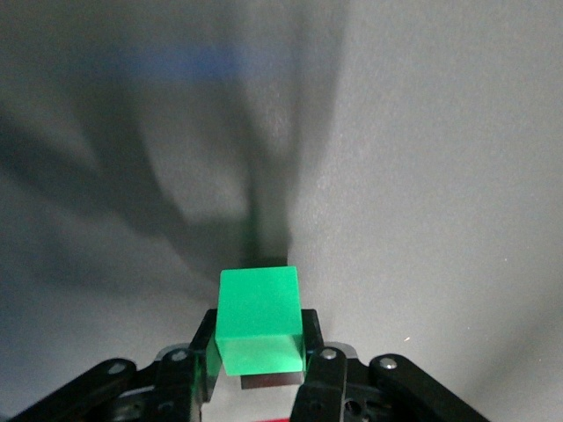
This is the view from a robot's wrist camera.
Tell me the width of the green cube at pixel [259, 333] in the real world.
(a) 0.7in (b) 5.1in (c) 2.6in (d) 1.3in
d

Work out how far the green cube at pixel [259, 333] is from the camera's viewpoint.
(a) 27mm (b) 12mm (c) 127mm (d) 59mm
c

